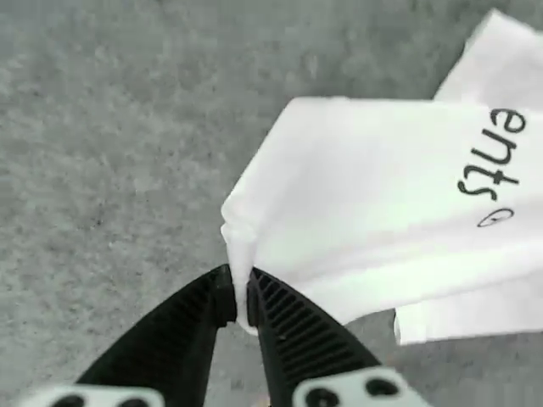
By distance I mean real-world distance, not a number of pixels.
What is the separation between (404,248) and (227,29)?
0.119 m

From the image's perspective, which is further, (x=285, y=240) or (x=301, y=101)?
(x=285, y=240)

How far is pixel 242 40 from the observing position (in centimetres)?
13.8

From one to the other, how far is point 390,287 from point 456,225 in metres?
0.040

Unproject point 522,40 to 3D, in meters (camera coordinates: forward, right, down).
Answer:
(0.136, 0.092, -0.057)

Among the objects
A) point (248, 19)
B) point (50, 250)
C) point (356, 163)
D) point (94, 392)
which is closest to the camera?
point (94, 392)

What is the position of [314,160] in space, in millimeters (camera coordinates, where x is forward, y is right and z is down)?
(155, 21, -16)

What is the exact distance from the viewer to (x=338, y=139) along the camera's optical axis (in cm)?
15.1

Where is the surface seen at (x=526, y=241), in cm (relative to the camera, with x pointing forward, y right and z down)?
(17.3, 11.8, 1.8)

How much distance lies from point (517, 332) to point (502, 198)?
11.4 centimetres

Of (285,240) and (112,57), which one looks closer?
(112,57)

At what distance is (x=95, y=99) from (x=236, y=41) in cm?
5.8

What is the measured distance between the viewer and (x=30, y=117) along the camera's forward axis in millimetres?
149

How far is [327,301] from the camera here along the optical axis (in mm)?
183

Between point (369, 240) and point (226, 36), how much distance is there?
104 mm

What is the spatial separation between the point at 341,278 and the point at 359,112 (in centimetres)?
7.8

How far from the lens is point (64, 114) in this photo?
0.490ft

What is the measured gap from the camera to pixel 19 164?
0.520 ft

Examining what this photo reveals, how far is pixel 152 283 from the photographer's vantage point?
0.194 m

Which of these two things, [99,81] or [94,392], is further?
[99,81]

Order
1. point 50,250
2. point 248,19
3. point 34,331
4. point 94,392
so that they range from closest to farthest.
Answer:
point 94,392 < point 248,19 < point 50,250 < point 34,331

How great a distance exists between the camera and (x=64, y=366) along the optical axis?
0.221 meters

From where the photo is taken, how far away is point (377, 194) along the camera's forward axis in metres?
0.164
